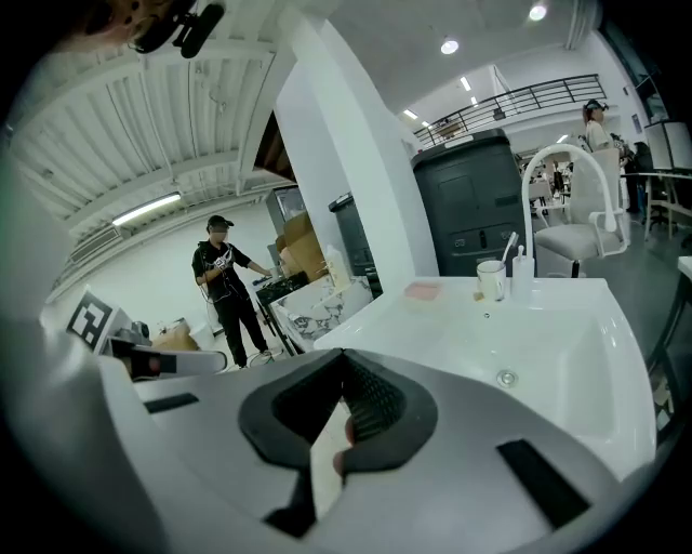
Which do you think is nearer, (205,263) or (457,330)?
(457,330)

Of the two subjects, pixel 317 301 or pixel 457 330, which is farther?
pixel 317 301

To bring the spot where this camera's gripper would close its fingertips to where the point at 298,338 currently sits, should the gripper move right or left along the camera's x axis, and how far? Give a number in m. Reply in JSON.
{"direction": "left", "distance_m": 0.207}

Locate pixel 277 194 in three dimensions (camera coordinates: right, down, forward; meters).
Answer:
(-0.962, -1.079, 2.072)

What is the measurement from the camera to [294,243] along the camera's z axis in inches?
61.03

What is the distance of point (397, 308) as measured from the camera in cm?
52.4

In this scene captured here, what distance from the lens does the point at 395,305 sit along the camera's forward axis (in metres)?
0.55

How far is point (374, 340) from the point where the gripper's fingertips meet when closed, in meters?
0.33

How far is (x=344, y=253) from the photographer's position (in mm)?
1463

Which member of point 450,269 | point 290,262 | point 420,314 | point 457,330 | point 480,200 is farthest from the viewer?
point 290,262

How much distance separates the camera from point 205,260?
1213 millimetres

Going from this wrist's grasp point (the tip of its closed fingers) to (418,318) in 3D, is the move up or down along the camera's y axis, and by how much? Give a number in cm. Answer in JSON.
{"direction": "down", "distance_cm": 8.4}

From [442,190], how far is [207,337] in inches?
152.13

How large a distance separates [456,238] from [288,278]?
1371 mm

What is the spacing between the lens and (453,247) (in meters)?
0.75

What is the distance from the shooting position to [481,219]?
0.62 metres

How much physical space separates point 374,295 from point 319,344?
3.084 ft

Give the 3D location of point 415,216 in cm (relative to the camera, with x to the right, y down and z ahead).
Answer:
(30.8, -23.9, 66.9)

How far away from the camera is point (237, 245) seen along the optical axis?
10.826 ft

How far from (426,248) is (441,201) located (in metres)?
0.26

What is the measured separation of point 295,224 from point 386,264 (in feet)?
3.45

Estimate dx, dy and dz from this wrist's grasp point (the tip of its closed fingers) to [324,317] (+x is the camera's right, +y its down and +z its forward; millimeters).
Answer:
(-89, 160, 623)

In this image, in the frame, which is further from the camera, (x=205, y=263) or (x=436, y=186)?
(x=205, y=263)

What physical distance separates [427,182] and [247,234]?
3.84 m

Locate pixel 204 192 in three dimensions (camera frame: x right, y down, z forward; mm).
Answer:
(-2773, -1555, 2430)

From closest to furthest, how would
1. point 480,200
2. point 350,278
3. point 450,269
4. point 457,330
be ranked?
1. point 457,330
2. point 480,200
3. point 450,269
4. point 350,278

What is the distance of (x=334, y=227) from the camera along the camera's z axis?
153.3 centimetres
